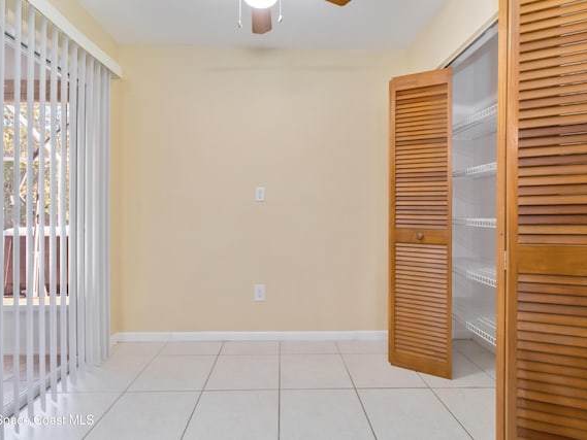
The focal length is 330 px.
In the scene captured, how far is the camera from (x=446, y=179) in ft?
6.89

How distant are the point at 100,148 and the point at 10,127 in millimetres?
710

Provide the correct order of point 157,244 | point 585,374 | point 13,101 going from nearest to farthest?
point 585,374 < point 13,101 < point 157,244

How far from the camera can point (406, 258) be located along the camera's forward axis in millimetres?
2253

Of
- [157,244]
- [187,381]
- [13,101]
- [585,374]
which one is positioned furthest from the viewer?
[157,244]

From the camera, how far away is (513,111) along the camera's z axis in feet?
4.15

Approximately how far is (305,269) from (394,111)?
1.36 meters

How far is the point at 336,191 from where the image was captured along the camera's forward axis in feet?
8.81

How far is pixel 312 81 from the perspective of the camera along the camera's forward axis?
266 cm

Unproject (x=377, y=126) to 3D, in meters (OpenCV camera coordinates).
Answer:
(0.68, -0.77, 2.69)

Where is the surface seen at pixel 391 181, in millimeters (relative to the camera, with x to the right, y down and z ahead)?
(673, -263, 2270)

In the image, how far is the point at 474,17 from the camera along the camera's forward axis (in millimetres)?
1838

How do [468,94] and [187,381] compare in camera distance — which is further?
[468,94]

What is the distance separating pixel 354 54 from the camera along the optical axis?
2680 mm

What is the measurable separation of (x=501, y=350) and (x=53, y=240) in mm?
2212

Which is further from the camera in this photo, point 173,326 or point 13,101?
point 173,326

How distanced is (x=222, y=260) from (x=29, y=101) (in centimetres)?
159

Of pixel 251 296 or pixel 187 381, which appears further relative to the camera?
pixel 251 296

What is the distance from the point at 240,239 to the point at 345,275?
2.98 feet

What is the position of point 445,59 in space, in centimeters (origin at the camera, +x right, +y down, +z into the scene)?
(99, -105, 217)

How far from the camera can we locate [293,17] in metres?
2.22

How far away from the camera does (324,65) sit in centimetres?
267

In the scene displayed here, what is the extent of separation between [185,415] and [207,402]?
15cm
